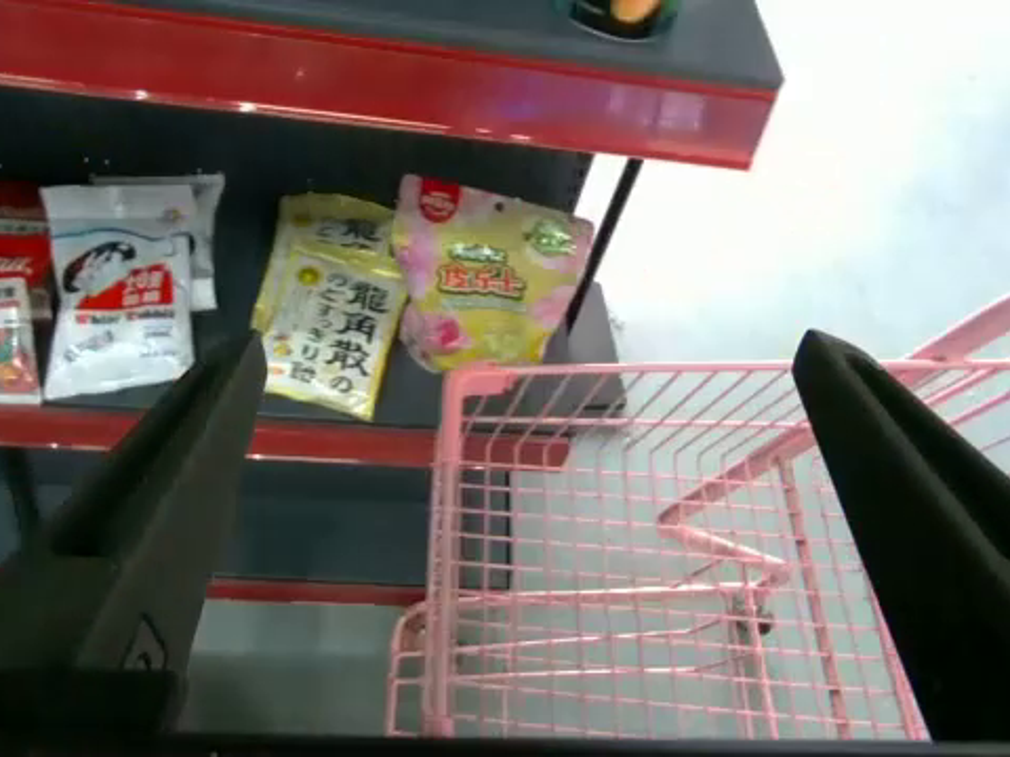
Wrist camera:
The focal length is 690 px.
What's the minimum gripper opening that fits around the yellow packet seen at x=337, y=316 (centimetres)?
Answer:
12 centimetres.
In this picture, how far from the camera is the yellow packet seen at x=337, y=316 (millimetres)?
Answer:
716 millimetres.
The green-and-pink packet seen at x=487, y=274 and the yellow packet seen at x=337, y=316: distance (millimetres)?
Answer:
180 millimetres.
